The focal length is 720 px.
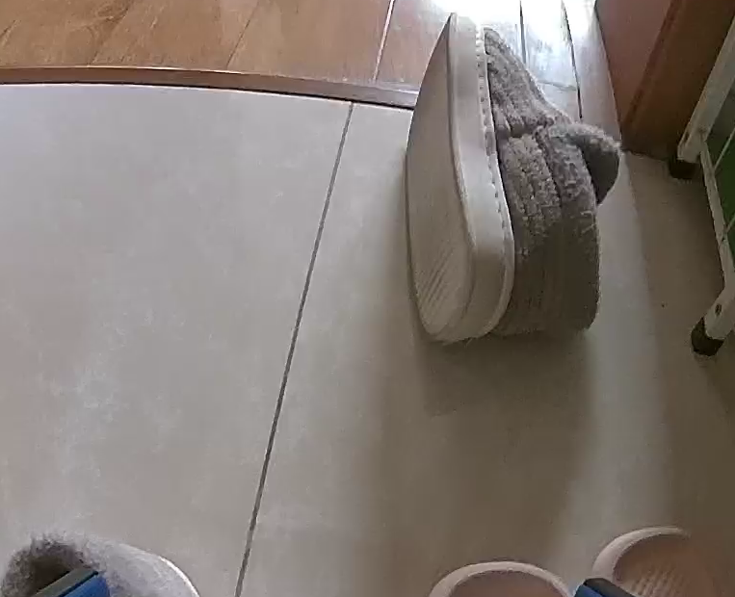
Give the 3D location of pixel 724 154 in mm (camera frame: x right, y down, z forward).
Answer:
(271, -120, 496)

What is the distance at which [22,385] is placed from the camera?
393mm

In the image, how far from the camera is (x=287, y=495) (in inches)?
14.35

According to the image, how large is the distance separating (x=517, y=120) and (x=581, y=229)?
0.255 ft

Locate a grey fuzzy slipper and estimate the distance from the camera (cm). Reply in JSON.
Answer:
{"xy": [508, 207], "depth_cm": 38.7}

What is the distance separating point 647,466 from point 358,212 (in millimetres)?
250

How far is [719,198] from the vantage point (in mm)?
466

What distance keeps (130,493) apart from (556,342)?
0.875 ft

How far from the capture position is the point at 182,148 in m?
0.519

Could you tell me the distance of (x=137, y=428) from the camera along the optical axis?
0.382 m

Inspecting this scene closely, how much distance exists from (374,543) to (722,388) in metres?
0.250

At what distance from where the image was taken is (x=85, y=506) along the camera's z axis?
352mm

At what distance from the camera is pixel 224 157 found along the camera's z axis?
0.515 m

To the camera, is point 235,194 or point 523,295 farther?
point 235,194

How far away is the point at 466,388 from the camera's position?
41.0cm

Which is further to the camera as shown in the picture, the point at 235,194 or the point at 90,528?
the point at 235,194

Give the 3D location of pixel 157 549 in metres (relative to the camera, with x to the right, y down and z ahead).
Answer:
(-0.109, 0.127, 0.341)

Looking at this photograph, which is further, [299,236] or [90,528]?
[299,236]
